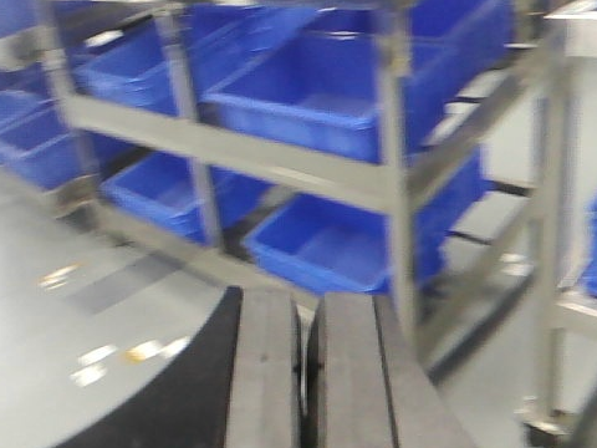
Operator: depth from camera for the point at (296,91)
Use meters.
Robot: roughly 1.658 m
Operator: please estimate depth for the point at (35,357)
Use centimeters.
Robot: roughly 173.3 cm
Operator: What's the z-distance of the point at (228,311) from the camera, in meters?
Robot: roughly 0.105 m
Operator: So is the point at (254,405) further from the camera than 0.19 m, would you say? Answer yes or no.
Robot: no
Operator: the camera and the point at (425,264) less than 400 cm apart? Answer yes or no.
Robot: yes
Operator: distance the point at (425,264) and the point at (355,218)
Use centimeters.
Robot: roughly 29.9 cm
